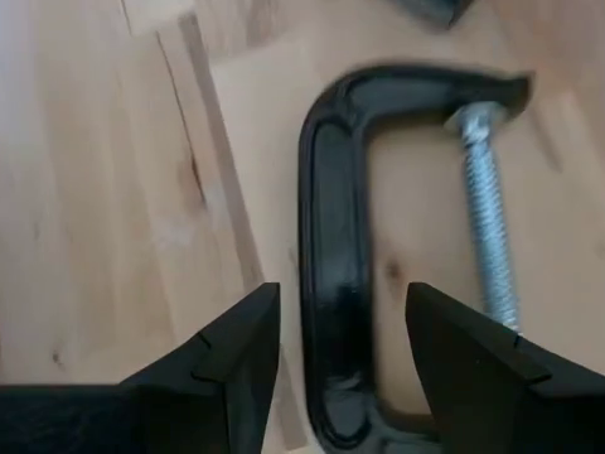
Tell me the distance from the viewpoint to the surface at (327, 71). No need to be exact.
approximately 18 centimeters
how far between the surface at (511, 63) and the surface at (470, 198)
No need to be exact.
approximately 6 centimeters
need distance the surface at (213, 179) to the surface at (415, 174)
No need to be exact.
approximately 9 centimeters
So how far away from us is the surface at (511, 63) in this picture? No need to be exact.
approximately 16 centimeters
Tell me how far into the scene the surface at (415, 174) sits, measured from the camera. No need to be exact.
approximately 16 centimeters
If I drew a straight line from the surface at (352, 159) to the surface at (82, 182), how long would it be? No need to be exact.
approximately 13 centimeters
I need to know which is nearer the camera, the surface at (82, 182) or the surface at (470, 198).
the surface at (470, 198)
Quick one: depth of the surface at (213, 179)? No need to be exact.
approximately 18 centimeters
